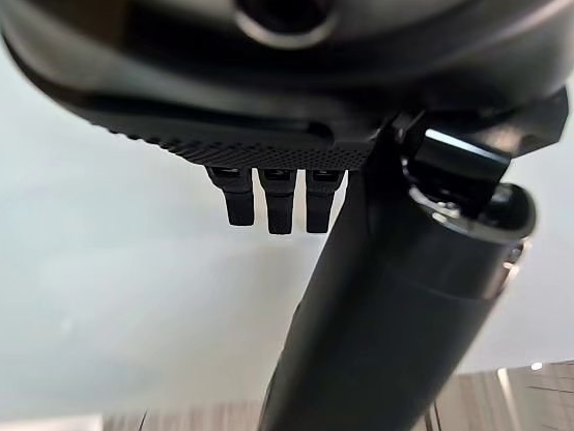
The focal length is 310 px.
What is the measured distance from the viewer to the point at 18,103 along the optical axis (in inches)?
11.22

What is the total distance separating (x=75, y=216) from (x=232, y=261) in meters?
0.126

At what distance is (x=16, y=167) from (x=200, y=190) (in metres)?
0.151

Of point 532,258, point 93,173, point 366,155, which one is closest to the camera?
point 366,155

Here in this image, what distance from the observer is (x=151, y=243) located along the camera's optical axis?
0.238 metres

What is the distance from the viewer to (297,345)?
0.088 meters

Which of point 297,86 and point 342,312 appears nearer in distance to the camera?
point 297,86

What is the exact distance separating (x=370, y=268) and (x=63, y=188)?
0.271 metres

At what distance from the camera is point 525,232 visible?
6.1 cm

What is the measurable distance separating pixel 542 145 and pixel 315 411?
8.7 centimetres

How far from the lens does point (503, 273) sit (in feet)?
0.205

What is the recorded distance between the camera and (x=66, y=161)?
26.4 centimetres

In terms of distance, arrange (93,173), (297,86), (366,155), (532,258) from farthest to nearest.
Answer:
(93,173), (532,258), (366,155), (297,86)

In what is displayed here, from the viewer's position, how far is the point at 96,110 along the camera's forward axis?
0.060 meters

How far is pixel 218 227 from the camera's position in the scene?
238mm

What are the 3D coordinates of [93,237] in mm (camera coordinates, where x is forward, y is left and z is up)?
(243, 142, -17)

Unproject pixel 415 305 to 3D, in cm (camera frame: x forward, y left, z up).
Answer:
(6.3, -2.7, -1.9)

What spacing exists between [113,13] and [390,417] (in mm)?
99

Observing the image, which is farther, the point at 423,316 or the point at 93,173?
the point at 93,173

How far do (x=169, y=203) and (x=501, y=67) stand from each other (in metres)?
0.235

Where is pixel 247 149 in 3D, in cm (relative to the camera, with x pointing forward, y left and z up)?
(7.2, 0.9, 1.5)

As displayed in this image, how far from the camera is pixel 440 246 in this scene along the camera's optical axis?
57 mm
